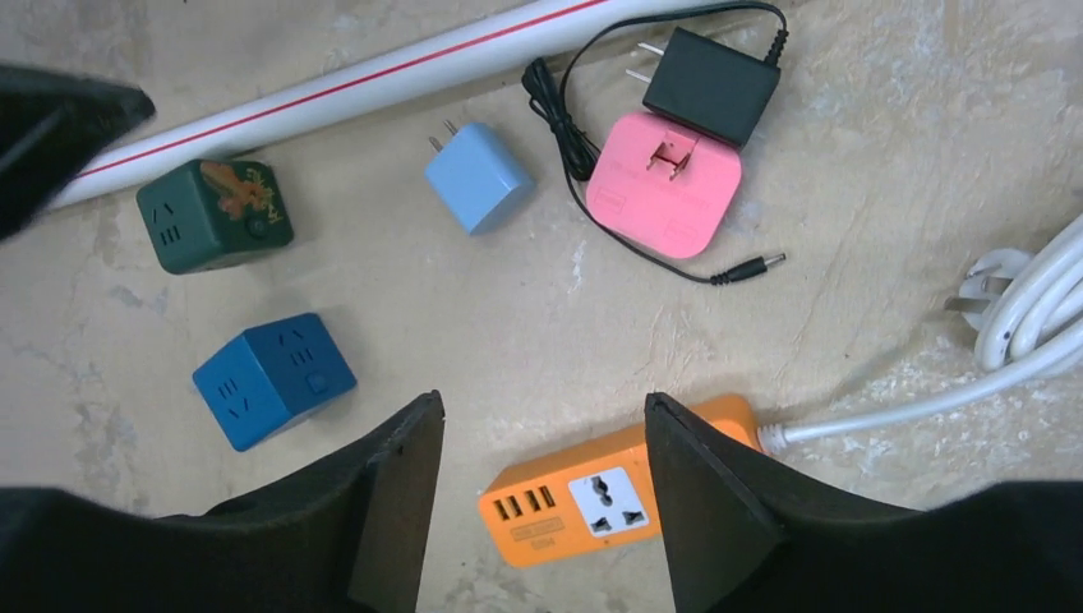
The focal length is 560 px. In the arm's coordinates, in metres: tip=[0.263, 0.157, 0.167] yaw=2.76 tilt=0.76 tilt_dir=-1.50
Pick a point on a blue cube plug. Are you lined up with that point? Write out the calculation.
Blue cube plug: at (276, 373)
Where the gripper would land, going straight down: (661, 325)
Error right in the image ≈ -0.211 m
Error up in the image ≈ -0.034 m
Image right, in the arm's axes = (cos(yaw), sin(yaw)) = (cos(2.76), sin(2.76)) = (-0.928, 0.372)
Image up, in the arm's axes = (-sin(yaw), cos(yaw)) = (-0.372, -0.928)
Move = error right × image right + error up × image up = -0.211 × (-0.928, 0.372) + (-0.034) × (-0.372, -0.928) = (0.208, -0.047) m
New position = tip + move = (0.263, 0.157) + (0.208, -0.047) = (0.471, 0.110) m
Distance to move = √(0.208² + (-0.047)²) = 0.213 m
Lined up (within 0.02 m)? 0.213 ≥ 0.02, so no
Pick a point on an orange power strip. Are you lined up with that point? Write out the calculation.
Orange power strip: at (566, 505)
Where the gripper would land, going straight down: (661, 325)
Error right in the image ≈ -0.042 m
Error up in the image ≈ -0.097 m
Image right, in the arm's axes = (cos(yaw), sin(yaw)) = (cos(2.76), sin(2.76)) = (-0.928, 0.372)
Image up, in the arm's axes = (-sin(yaw), cos(yaw)) = (-0.372, -0.928)
Move = error right × image right + error up × image up = -0.042 × (-0.928, 0.372) + (-0.097) × (-0.372, -0.928) = (0.075, 0.074) m
New position = tip + move = (0.263, 0.157) + (0.075, 0.074) = (0.338, 0.231) m
Distance to move = √(0.075² + 0.074²) = 0.105 m
Lined up (within 0.02 m)? 0.105 ≥ 0.02, so no
